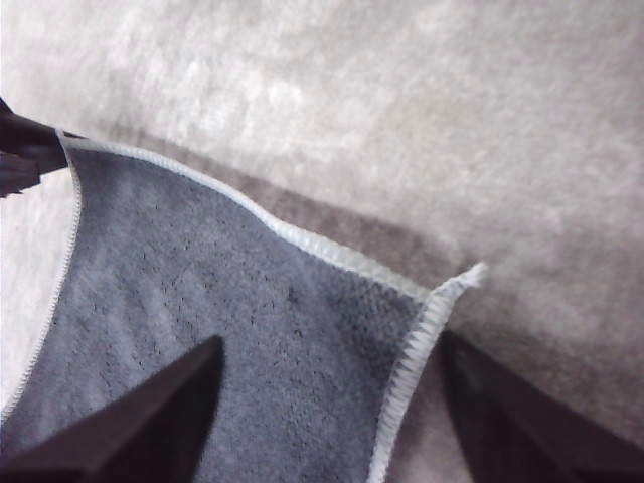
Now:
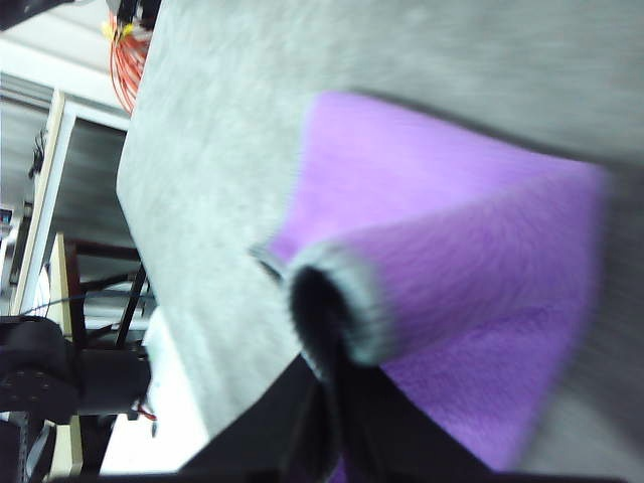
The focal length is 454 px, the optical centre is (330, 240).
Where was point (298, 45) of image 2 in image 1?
[36, 242]
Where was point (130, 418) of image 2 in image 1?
out of view
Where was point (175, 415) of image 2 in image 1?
out of view
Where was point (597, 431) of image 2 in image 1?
out of view
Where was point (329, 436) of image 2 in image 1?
on the gripper
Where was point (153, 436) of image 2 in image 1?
out of view
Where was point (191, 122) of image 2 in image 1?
out of view
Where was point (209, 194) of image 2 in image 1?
out of view
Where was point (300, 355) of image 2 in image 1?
on the gripper
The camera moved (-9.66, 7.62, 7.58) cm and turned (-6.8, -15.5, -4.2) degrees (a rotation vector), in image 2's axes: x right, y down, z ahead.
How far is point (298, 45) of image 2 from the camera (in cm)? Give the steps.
In image 1: (36, 242)
Lens distortion: small
Without the rotation = (36, 242) rotated by (6.8, 15.5, 4.2) degrees = (188, 176)
Disparity in y = 176 - 45 = 131 px
Pixels from centre = 176 - 240 = -64 px
Depth = (focal length * move down - pixels from centre * move ahead) / disparity = (454 * 7.62 - (-64) * 7.58) / 131 = (3459.48 - (-485.12)) / 131 = 3944.6 / 131 = 30.1 cm
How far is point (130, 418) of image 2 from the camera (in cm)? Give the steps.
In image 1: out of view, so can't triangulate
Depth ≈ 45.3 cm
